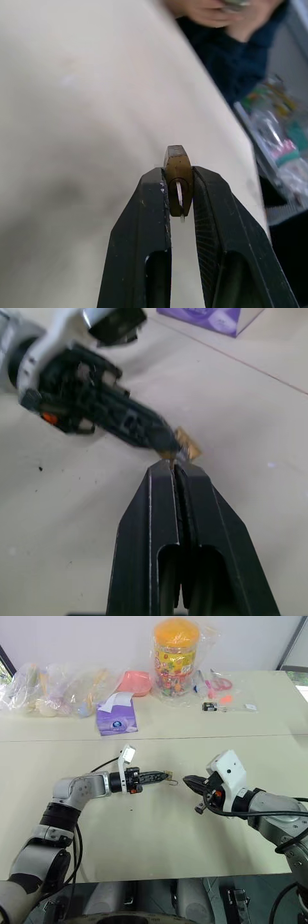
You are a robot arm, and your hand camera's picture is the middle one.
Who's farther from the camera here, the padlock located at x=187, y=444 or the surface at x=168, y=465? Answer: padlock located at x=187, y=444
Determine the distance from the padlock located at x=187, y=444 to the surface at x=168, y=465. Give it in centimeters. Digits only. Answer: 9.8
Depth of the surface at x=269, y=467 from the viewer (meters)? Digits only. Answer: 0.209
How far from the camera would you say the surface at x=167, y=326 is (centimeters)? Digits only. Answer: 33.7
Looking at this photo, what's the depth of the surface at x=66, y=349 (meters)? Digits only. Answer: 0.183
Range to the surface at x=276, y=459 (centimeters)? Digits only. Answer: 21.4
